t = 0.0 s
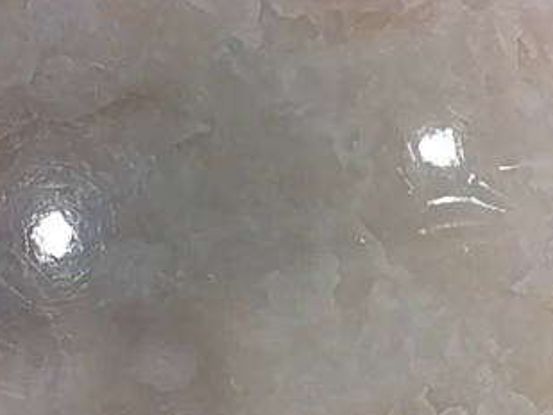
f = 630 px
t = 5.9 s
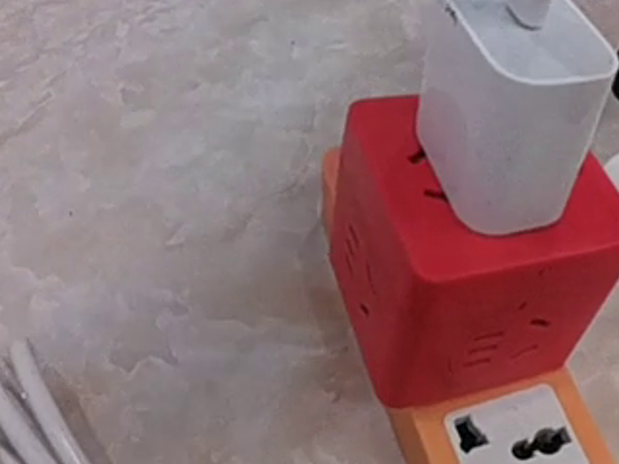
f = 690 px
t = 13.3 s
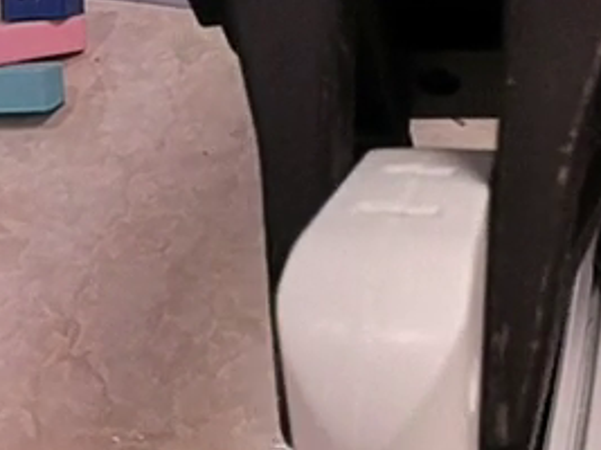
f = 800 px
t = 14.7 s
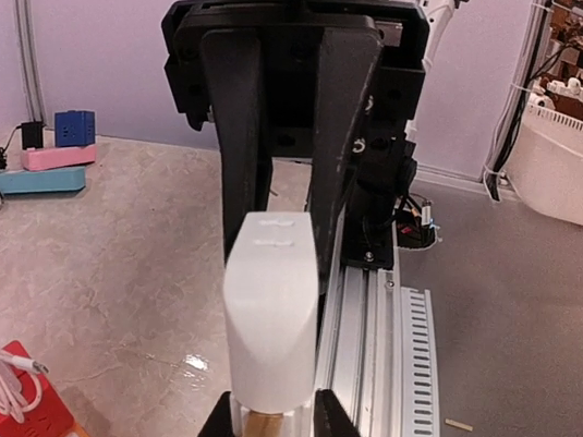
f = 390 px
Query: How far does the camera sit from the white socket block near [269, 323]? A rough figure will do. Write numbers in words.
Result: Six centimetres.
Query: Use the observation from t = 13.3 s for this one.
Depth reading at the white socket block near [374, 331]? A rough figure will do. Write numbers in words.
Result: Six centimetres.
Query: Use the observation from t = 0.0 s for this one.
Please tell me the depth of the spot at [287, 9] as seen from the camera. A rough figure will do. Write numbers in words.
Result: Twenty-two centimetres.
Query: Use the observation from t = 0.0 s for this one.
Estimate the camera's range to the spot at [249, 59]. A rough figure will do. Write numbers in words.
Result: Twenty-one centimetres.
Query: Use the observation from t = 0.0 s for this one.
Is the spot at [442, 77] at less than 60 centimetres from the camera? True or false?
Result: True.
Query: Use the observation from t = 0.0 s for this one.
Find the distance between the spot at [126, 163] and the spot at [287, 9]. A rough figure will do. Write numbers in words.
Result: Eight centimetres.
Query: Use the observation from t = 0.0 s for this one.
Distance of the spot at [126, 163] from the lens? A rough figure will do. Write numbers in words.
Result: Twenty centimetres.
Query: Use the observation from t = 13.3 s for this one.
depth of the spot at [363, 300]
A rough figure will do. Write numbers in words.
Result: Six centimetres.
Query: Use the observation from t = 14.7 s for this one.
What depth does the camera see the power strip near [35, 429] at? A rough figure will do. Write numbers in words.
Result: Twenty-one centimetres.
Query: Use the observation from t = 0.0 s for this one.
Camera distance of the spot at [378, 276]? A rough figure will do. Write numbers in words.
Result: Twenty-one centimetres.
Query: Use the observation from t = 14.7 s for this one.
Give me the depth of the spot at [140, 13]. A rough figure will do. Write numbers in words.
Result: Sixty-two centimetres.
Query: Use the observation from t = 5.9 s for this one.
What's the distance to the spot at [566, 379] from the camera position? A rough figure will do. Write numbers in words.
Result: Nineteen centimetres.
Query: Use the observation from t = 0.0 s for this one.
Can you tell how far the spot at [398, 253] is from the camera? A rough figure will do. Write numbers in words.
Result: Twenty-two centimetres.
